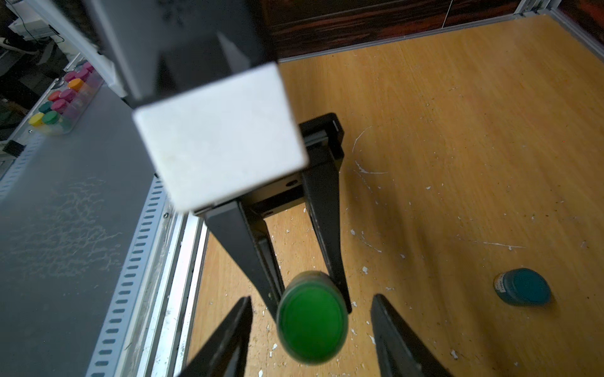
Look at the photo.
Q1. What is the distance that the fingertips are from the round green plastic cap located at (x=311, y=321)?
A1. 0.6 cm

